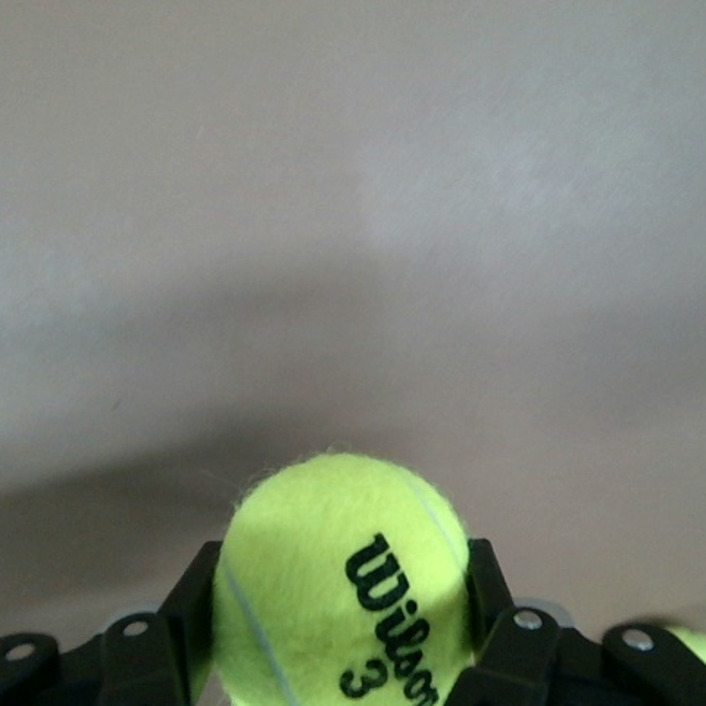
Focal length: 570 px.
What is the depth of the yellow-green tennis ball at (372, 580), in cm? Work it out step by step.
True size ≈ 5.8 cm
Opposite edges: (215, 580), (464, 580)
Size in the image = 464 - 215 = 249 px
Distance = focal length × true size / size in the image = 570 × 5.8 / 249 = 13.3 cm
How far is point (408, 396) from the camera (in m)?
0.318
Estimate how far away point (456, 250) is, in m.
0.302
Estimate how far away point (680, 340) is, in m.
0.312
